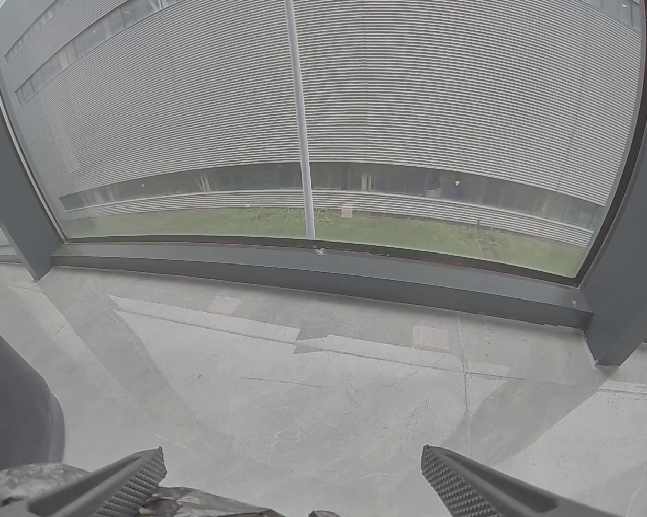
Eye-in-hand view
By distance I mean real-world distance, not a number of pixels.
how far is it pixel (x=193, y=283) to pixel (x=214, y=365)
approx 22.5 cm

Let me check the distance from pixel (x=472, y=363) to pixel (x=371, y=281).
Close to 20.0 cm.

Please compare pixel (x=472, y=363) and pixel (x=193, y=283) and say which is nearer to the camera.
pixel (x=472, y=363)

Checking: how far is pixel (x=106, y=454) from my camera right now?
The camera is 22.2 cm from pixel (x=106, y=454).

